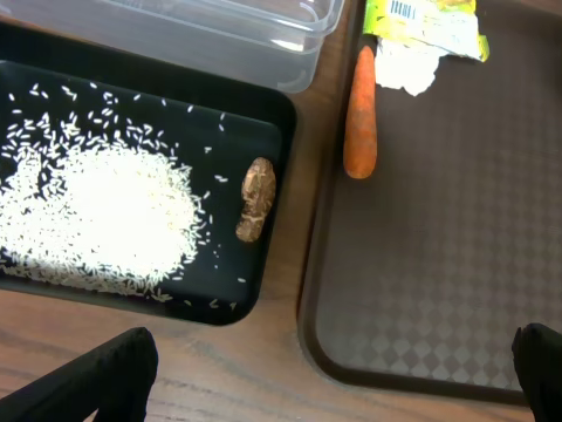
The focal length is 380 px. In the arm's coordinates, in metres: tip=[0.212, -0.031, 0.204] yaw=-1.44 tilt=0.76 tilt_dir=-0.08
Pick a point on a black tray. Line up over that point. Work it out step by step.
Black tray: pixel (12, 56)
Going straight down, the gripper lands at: (281, 330)
Error right in the image ≈ -0.235 m
Error up in the image ≈ 0.216 m
Image right, in the arm's axes = (cos(yaw), sin(yaw)) = (cos(-1.44), sin(-1.44)) = (0.130, -0.991)
Image up, in the arm's axes = (-sin(yaw), cos(yaw)) = (0.991, 0.130)
Move = error right * image right + error up * image up = -0.235 * (0.130, -0.991) + 0.216 * (0.991, 0.130) = (0.184, 0.261) m
Goal = tip + move = (0.212, -0.031) + (0.184, 0.261) = (0.396, 0.230) m
Distance to move = sqrt(0.184^2 + 0.261^2) = 0.319 m
Lined up to begin with (within 0.02 m)? 0.319 >= 0.02, so no
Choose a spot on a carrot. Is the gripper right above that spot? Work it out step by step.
Carrot: pixel (361, 134)
Going straight down, the gripper lands at: (281, 330)
Error right in the image ≈ 0.057 m
Error up in the image ≈ 0.159 m
Image right, in the arm's axes = (cos(yaw), sin(yaw)) = (cos(-1.44), sin(-1.44)) = (0.130, -0.991)
Image up, in the arm's axes = (-sin(yaw), cos(yaw)) = (0.991, 0.130)
Move = error right * image right + error up * image up = 0.057 * (0.130, -0.991) + 0.159 * (0.991, 0.130) = (0.165, -0.036) m
Goal = tip + move = (0.212, -0.031) + (0.165, -0.036) = (0.377, -0.067) m
Distance to move = sqrt(0.165^2 + (-0.036)^2) = 0.169 m
Lined up (within 0.02 m)? 0.169 >= 0.02, so no
